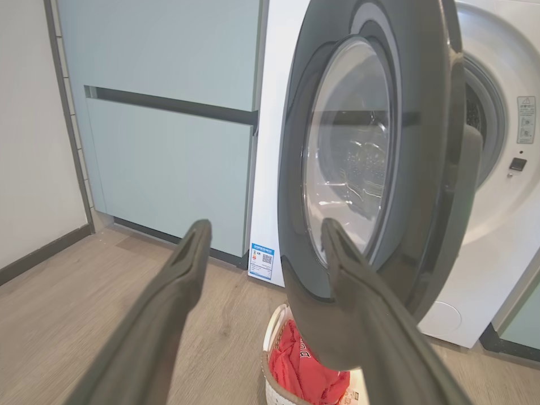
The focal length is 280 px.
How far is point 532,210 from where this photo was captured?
0.48 metres

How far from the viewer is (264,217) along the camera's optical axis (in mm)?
717

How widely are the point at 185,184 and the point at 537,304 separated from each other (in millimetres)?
866

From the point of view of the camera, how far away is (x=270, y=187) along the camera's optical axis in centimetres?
67.4

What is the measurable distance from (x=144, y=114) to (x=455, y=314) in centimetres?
90.3

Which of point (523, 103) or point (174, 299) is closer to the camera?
point (174, 299)

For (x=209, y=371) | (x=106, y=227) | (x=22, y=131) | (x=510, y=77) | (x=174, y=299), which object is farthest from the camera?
(x=106, y=227)

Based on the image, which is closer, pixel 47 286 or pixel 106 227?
pixel 47 286

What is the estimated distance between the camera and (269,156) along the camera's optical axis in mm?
635

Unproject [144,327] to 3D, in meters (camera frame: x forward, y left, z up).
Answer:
(0.065, 0.029, -0.029)

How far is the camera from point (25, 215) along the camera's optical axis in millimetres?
783

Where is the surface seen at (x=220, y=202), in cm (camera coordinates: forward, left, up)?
(75.2, 13.2, 0.0)

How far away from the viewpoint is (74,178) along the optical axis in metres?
0.89

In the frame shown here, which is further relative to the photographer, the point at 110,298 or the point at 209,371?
the point at 110,298

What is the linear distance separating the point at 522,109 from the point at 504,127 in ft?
0.12

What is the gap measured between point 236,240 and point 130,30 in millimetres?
576

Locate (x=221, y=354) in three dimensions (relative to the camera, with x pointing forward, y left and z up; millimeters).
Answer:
(638, 110, -346)

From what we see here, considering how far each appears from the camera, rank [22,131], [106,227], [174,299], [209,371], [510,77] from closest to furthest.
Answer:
[174,299], [510,77], [209,371], [22,131], [106,227]

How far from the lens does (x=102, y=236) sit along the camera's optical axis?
98.6 cm

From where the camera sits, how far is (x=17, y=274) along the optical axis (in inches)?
31.18

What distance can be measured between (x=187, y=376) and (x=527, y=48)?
850 millimetres

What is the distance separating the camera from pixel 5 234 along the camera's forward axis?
0.75 metres

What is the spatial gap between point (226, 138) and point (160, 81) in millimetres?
210
